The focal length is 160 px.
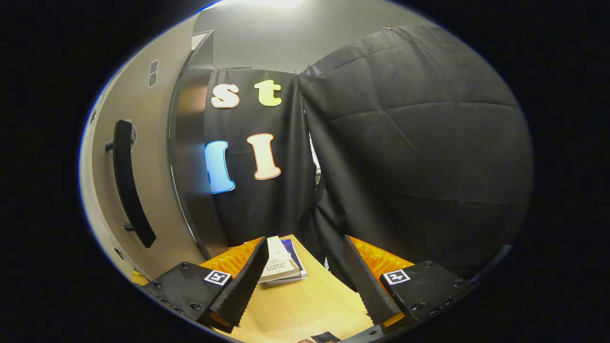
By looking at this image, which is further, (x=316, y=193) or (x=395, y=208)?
(x=316, y=193)

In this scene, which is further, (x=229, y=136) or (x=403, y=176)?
(x=229, y=136)

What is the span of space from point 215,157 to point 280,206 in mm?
541

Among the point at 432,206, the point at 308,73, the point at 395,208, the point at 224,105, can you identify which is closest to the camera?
the point at 432,206

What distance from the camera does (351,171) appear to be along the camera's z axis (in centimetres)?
76.3

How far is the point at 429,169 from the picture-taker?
41.2 centimetres

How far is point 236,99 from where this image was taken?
0.828 metres

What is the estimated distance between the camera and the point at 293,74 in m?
1.074

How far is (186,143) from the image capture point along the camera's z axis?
310 mm

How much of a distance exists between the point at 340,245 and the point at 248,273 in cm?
96.1

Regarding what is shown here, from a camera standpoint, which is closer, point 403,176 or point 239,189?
point 403,176

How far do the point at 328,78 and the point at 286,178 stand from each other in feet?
2.640

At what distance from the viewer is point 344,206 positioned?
2.597 feet

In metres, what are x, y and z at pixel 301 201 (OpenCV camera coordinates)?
(-0.031, 0.204, 1.023)

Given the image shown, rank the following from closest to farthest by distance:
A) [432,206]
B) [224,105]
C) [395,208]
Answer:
[432,206], [395,208], [224,105]

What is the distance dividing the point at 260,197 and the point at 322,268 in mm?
586

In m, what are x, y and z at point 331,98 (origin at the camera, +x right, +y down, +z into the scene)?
(0.148, -0.507, 0.764)

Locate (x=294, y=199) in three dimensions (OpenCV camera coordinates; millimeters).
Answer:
(-79, 184, 1013)

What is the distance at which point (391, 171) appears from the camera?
551 millimetres

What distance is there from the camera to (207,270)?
63mm

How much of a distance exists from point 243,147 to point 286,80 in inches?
30.74

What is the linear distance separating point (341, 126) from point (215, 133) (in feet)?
2.383

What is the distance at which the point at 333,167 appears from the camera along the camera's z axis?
2.829ft
